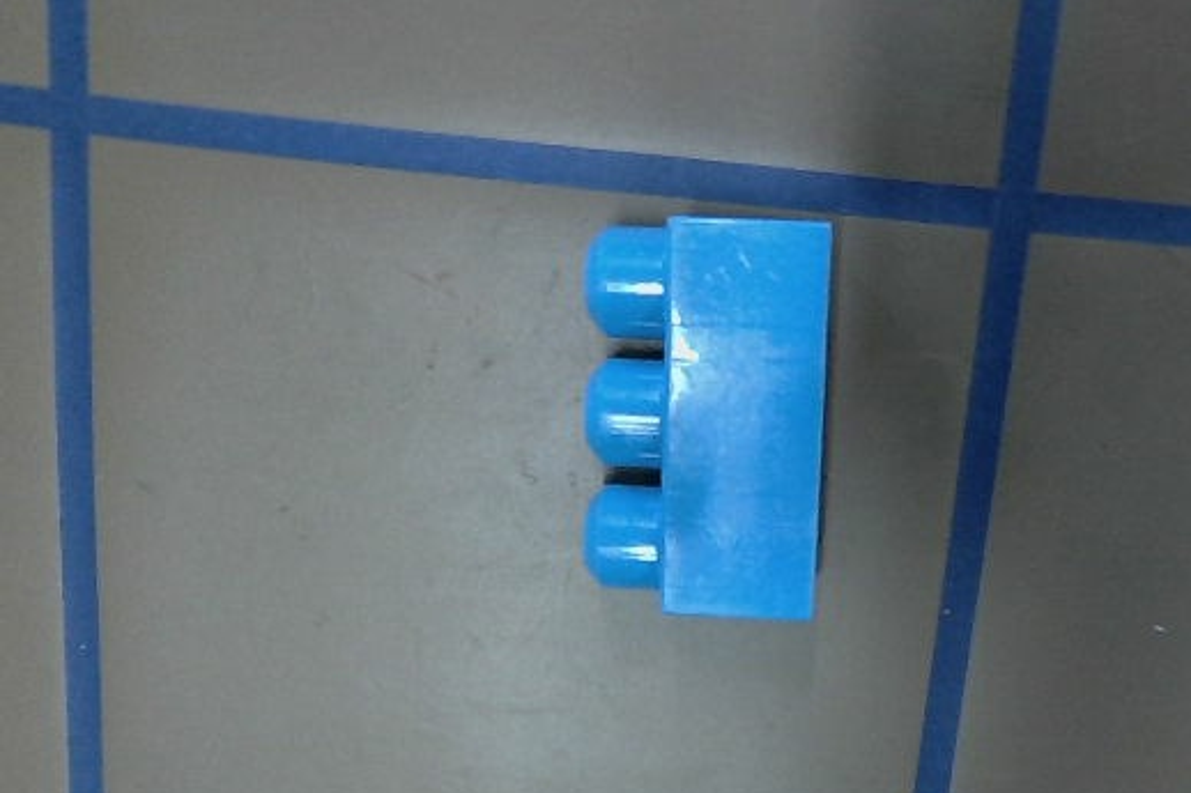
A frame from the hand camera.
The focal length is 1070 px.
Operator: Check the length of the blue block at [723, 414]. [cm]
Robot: 9.4 cm
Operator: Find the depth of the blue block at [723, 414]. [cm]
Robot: 25.3 cm
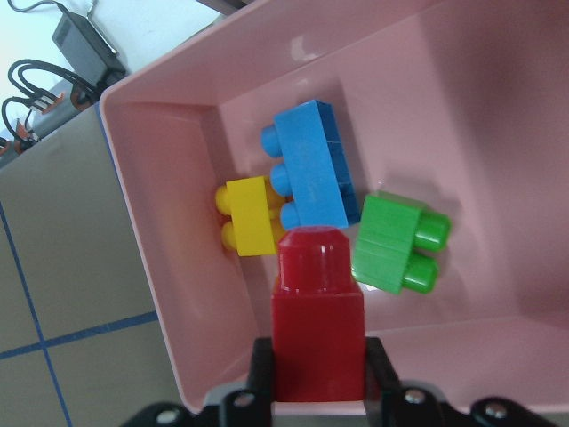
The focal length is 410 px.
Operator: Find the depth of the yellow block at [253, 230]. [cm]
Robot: 33.6 cm
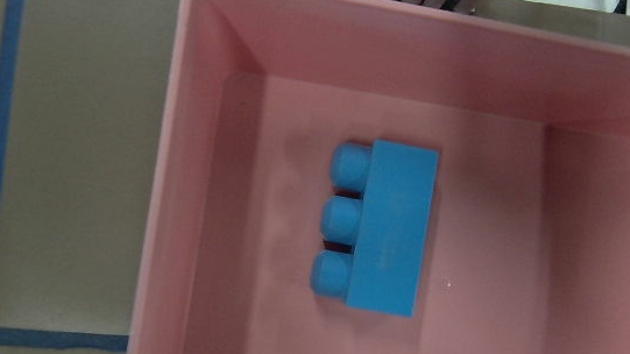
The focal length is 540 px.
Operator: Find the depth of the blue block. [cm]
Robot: 33.2 cm
